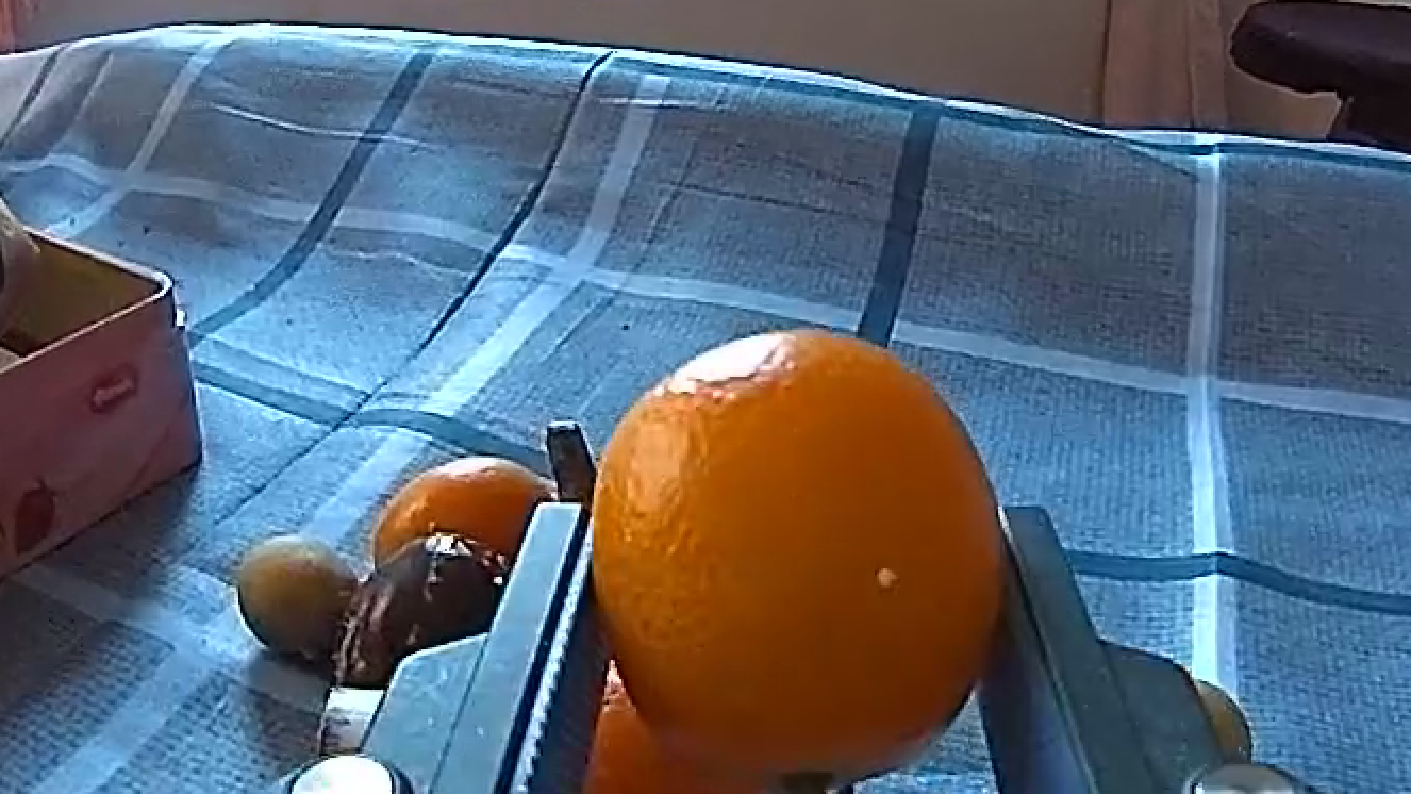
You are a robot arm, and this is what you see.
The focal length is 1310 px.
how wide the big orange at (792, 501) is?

3.2 cm

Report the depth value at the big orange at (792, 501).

9.7 cm

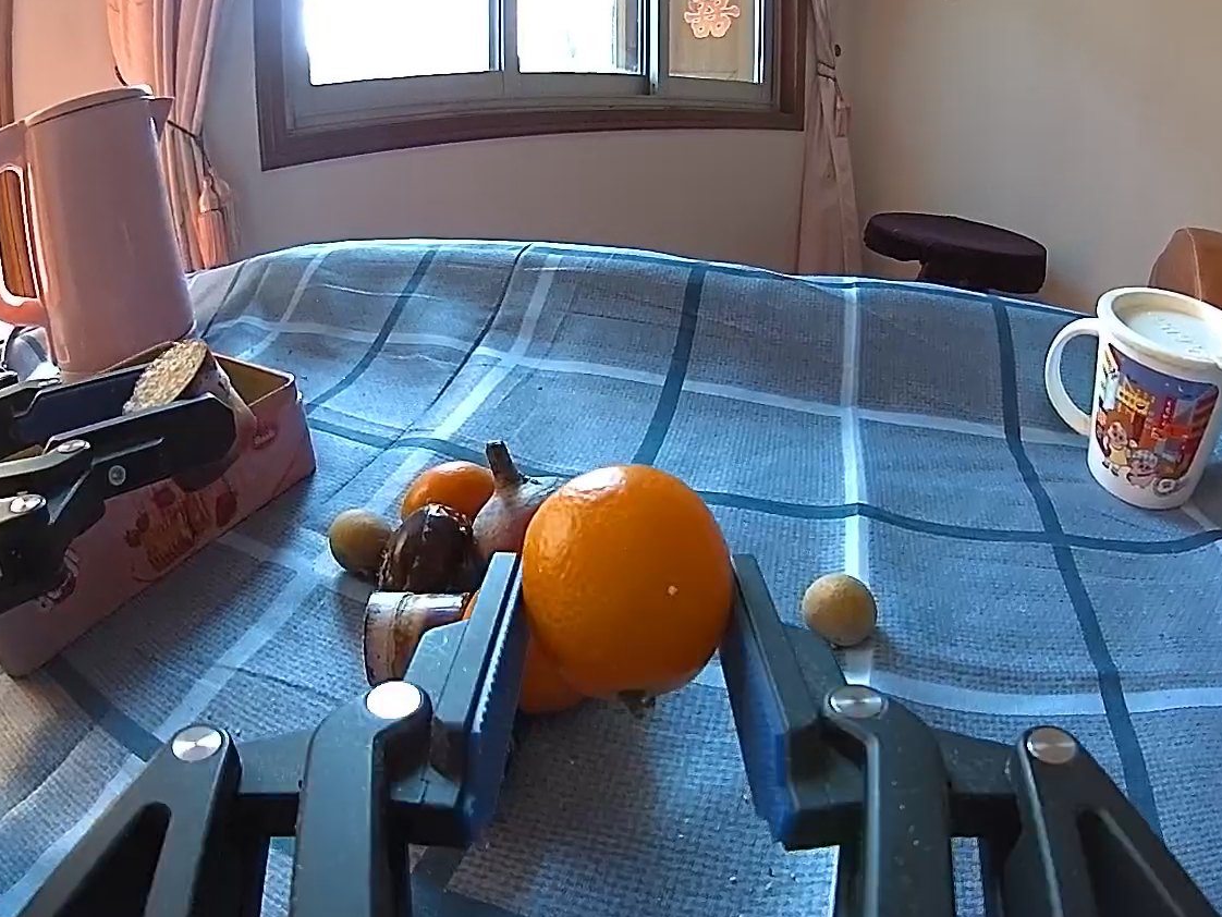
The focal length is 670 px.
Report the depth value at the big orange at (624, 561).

9.7 cm

